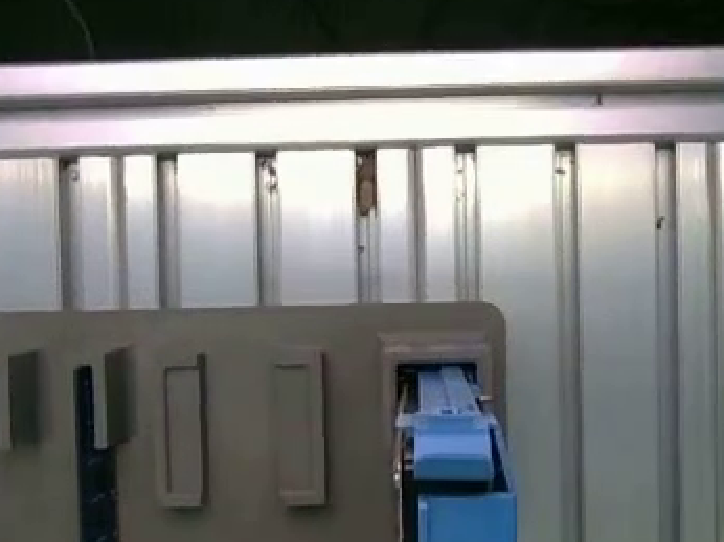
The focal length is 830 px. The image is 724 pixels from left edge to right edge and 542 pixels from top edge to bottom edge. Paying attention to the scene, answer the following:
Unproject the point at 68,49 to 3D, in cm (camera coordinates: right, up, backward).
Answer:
(-41.3, 31.3, -119.6)

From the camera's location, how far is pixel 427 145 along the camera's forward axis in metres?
0.33

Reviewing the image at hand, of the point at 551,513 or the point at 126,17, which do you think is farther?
the point at 126,17

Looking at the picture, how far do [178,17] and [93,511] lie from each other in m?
0.99

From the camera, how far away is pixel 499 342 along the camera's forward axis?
0.33 m

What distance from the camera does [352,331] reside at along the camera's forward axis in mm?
327

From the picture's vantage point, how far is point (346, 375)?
0.33 meters

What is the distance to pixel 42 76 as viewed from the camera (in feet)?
1.12

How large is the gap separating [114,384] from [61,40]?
1.01m

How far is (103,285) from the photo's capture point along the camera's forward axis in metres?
0.34

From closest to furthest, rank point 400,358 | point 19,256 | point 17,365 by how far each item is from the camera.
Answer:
point 400,358 → point 17,365 → point 19,256

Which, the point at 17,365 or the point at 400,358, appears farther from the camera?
the point at 17,365

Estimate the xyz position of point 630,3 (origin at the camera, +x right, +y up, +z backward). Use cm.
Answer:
(37.5, 37.3, -113.8)

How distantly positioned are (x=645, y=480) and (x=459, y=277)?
0.11 m

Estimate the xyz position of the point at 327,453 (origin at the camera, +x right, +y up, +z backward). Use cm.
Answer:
(-1.3, -7.1, -32.5)

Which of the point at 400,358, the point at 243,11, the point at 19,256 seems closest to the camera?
the point at 400,358

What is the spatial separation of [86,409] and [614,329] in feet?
0.67

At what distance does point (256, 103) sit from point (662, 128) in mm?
164

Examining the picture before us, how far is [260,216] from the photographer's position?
340 millimetres

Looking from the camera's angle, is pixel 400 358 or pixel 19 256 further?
pixel 19 256

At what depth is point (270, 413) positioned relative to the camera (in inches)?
12.88

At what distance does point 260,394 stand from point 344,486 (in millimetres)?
49

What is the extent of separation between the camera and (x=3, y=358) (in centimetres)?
31.3
